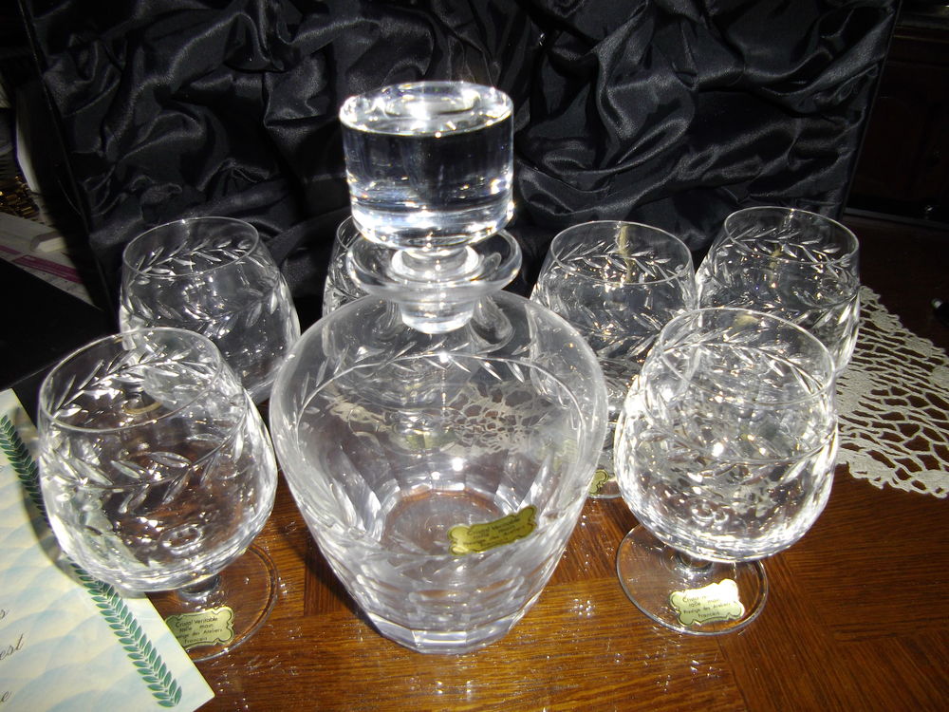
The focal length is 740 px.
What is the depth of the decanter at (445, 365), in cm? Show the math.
Opposite edges: (341, 105), (514, 626)
Real span ≈ 20.5 cm
Apparent span = sqrt((514 - 341)^2 + (626 - 105)^2) = 549 px
Distance from the camera = focal length * real span / apparent span = 740 * 20.5 / 549 = 27.6 cm
